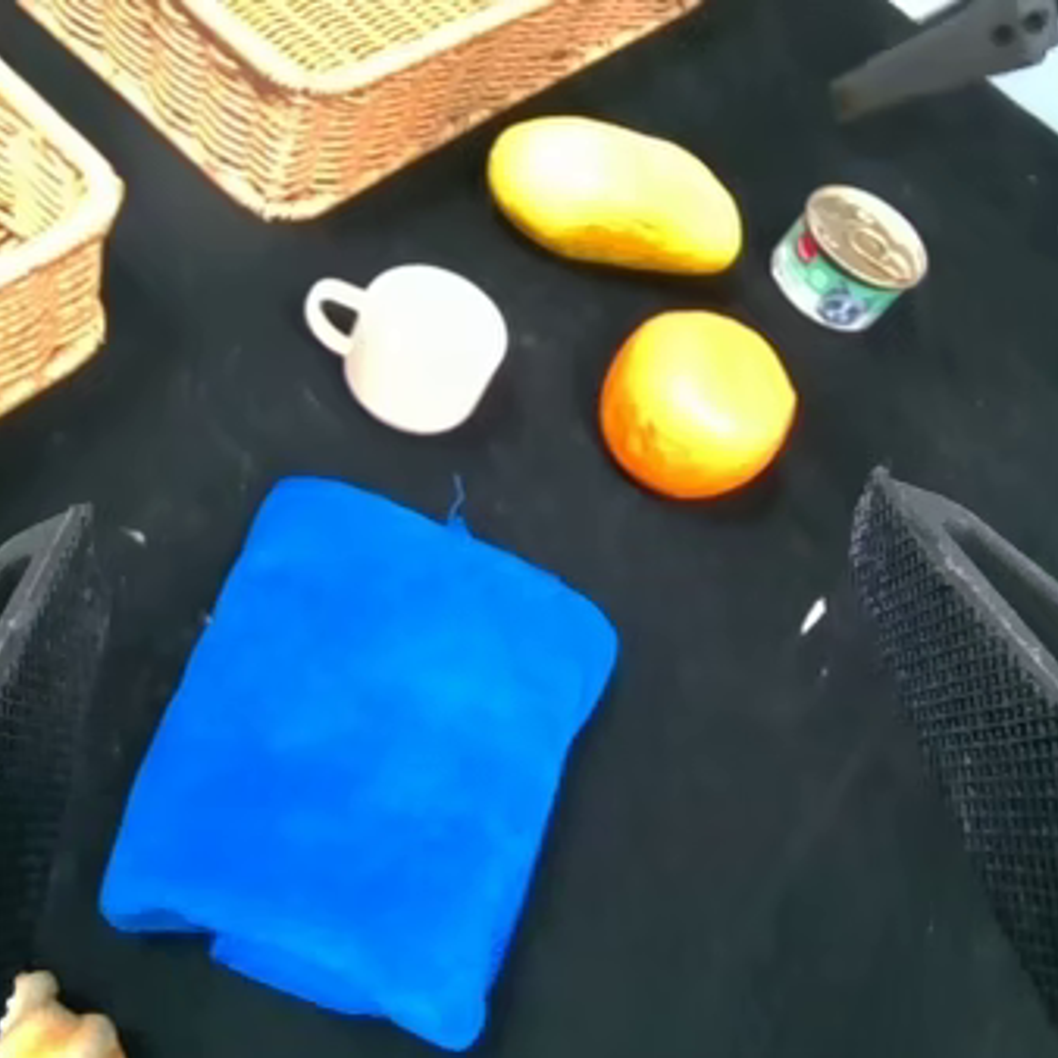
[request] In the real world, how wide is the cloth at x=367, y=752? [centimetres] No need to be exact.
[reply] 11 cm
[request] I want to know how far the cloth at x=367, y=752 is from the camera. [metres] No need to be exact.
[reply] 0.29 m
